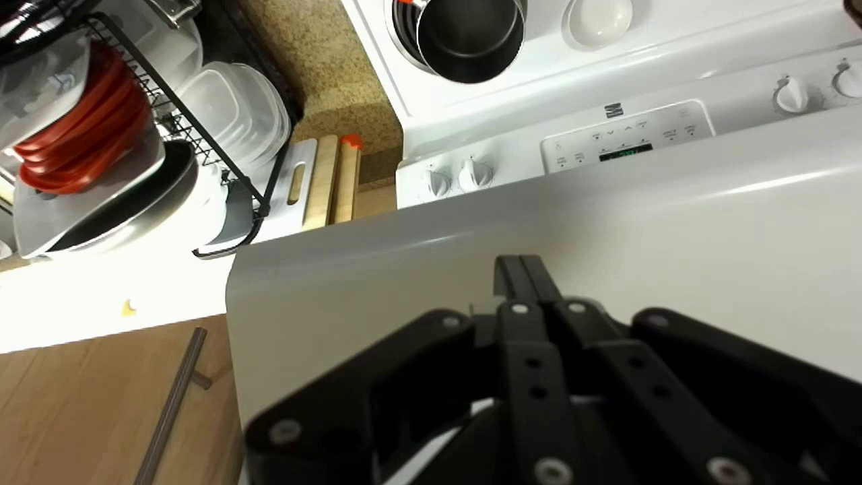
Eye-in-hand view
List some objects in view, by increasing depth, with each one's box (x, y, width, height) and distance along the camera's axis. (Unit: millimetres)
1. wooden cabinet: [0, 315, 242, 170], 488 mm
2. clear plastic container: [0, 32, 90, 118], 563 mm
3. black frying pan: [48, 141, 147, 112], 686 mm
4. clear plastic container: [96, 0, 107, 90], 783 mm
5. black dish rack: [28, 0, 274, 259], 795 mm
6. black cooking pot: [399, 0, 128, 84], 818 mm
7. white stove: [343, 0, 519, 208], 820 mm
8. clear plastic container: [178, 62, 112, 109], 833 mm
9. white cutting board: [252, 139, 66, 104], 839 mm
10. wooden cutting board: [302, 135, 37, 96], 848 mm
11. wooden cutting board: [331, 135, 32, 89], 888 mm

